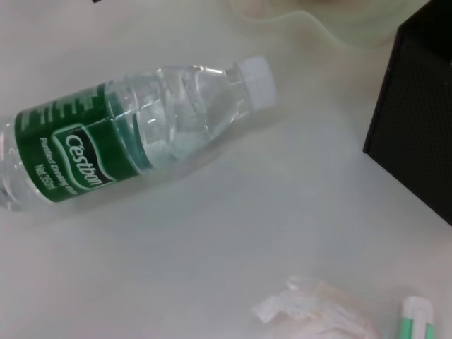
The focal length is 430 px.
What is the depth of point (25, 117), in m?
0.247
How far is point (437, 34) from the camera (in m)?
0.168
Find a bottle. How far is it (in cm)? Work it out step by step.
Location: (126, 127)
Opposite edges: (117, 79), (146, 172)
Apparent span = sqrt((146 - 117)^2 + (172 - 79)^2) = 97 px
Physical span ≈ 5.8 cm
Distance = focal length * physical span / apparent span = 430 * 5.8 / 97 = 25.7 cm
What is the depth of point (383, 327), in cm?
22.6
